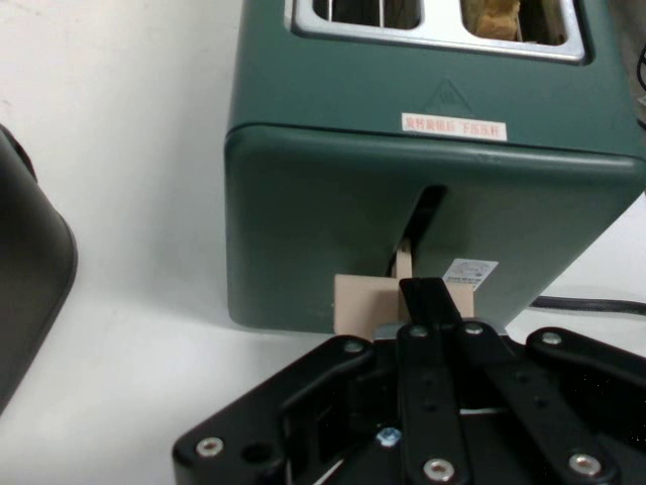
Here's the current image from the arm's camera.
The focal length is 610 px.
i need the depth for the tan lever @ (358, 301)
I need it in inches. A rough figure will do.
8 in or so.
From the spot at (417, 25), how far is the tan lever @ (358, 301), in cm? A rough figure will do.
That's roughly 9 cm.
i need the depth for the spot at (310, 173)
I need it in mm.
Close to 180 mm.
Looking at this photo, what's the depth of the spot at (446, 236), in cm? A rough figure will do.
It's about 21 cm away.
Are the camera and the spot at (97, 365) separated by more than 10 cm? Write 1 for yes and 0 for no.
1
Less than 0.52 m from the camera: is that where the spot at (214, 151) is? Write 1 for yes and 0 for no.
1
